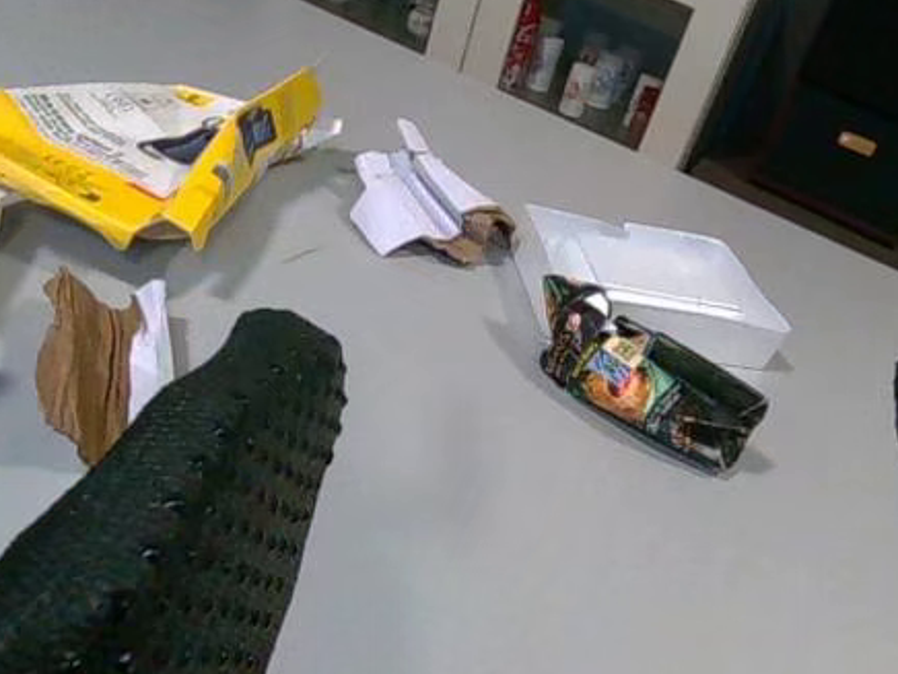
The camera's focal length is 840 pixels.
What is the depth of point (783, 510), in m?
0.372
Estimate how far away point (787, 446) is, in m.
0.421
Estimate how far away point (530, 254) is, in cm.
47.5
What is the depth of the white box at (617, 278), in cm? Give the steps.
Actual span ≈ 16.3 cm
Opposite edges: (514, 250), (788, 324)
Span in pixels = √((788 - 514)² + (324 - 250)²) = 284 px
Depth = focal length · actual span / span in pixels = 840 · 16.3 / 284 = 48.2 cm
